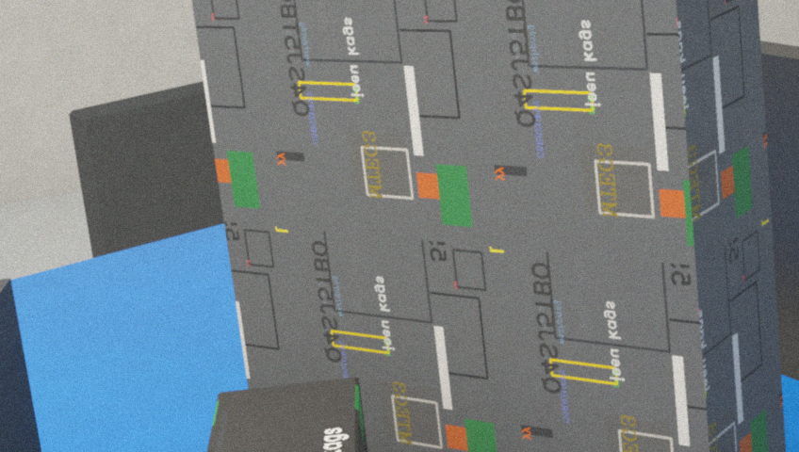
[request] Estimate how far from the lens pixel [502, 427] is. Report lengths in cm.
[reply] ~64.7 centimetres
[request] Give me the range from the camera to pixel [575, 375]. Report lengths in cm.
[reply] ~62.3 centimetres
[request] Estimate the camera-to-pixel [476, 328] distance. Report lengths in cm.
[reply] ~64.1 centimetres
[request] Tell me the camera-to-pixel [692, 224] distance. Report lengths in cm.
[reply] ~58.1 centimetres
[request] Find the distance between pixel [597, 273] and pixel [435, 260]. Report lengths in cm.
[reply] ~6.2 centimetres
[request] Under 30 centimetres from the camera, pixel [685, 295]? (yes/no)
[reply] no
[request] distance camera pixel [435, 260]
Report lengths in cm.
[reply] ~64.3 centimetres
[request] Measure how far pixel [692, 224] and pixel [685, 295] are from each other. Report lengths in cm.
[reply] ~2.3 centimetres
